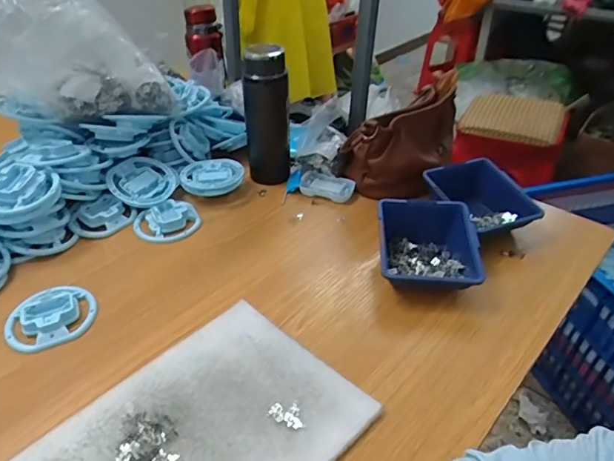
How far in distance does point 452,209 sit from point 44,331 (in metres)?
0.54

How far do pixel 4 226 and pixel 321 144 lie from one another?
1.660 ft

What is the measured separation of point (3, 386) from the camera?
48.5 cm

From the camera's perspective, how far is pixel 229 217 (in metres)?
0.71

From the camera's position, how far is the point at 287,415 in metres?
0.45

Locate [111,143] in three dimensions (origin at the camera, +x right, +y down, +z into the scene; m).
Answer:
(-0.318, -0.141, 0.726)

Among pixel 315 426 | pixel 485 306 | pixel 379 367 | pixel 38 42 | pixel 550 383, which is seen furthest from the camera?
pixel 550 383

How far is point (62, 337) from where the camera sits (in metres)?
0.52

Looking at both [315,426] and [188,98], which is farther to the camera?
[188,98]

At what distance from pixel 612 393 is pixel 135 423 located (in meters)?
1.07

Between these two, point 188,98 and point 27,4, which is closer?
point 27,4

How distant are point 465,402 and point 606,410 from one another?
843mm

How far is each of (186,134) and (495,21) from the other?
142.6 cm

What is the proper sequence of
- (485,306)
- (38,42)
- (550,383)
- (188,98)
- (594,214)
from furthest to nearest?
1. (594,214)
2. (550,383)
3. (188,98)
4. (38,42)
5. (485,306)

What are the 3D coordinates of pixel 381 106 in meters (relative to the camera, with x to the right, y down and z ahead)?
(0.357, -0.602, 2.239)

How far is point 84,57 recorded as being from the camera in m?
0.68

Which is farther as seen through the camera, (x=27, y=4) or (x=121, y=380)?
(x=27, y=4)

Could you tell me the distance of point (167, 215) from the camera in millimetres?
692

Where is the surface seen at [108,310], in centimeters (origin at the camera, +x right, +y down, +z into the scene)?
(-25.2, 10.1, 56.6)

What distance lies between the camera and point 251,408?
454 millimetres

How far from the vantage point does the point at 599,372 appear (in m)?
1.08

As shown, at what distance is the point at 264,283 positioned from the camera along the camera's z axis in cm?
60.9

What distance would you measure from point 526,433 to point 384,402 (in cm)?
90.4
